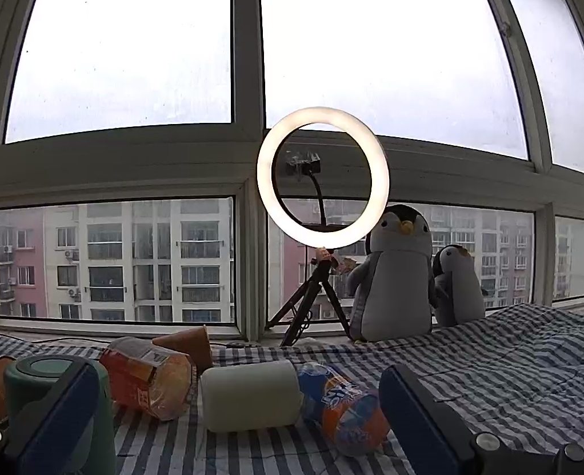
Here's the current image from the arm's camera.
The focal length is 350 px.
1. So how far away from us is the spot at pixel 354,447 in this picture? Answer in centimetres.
I'd say 27.3 centimeters.
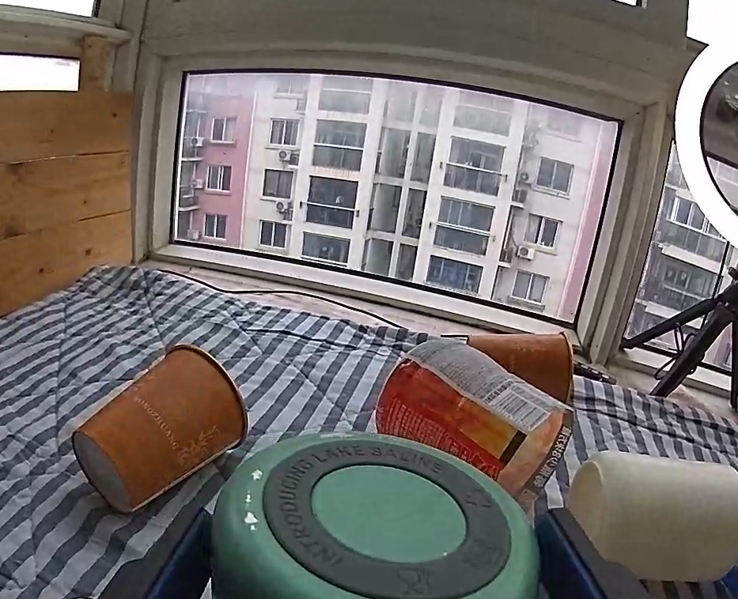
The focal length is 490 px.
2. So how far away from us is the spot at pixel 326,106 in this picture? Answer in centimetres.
I'd say 65.8 centimeters.
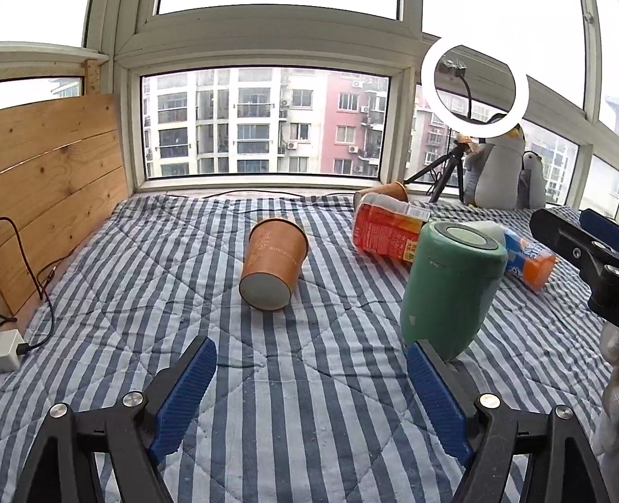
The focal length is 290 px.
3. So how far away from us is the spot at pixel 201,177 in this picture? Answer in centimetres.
I'd say 71.2 centimeters.
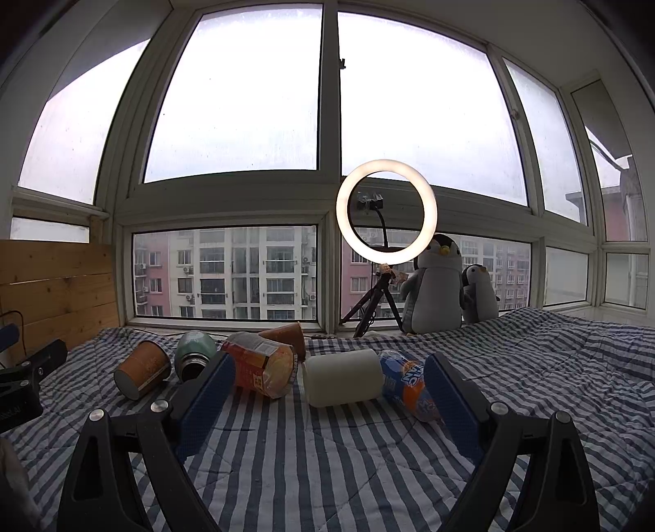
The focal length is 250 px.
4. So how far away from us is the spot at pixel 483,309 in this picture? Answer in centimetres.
I'd say 67.7 centimeters.
